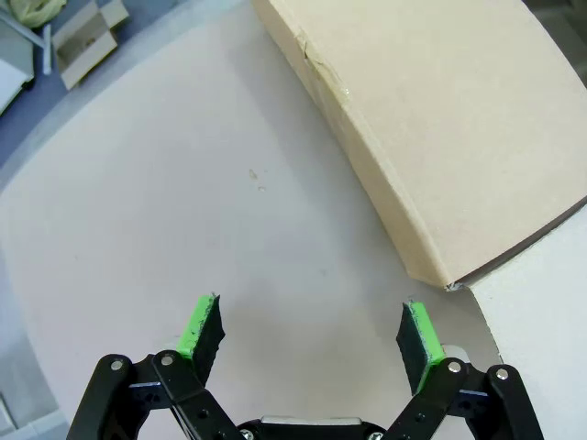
Need to know if the spot at x=338, y=406 is further from the camera than the spot at x=409, y=208. True or false?
true
Where along the depth axis is the spot at x=267, y=236, counting from the camera?
Roughly 9.8 in from the viewpoint.
What's farther from the viewpoint: the spot at x=37, y=272 or the spot at x=373, y=382?
The spot at x=37, y=272, it's more distant.
Kindly provide the distance between the spot at x=146, y=201 and the spot at x=409, y=208.
The distance is about 8.8 in.
Estimate the distance from the camera to the spot at x=294, y=169.
Estimated at 9.9 in.
How far apart are the spot at x=267, y=236 and the spot at x=338, y=406 in real space, point to point?
My estimate is 5.7 in.
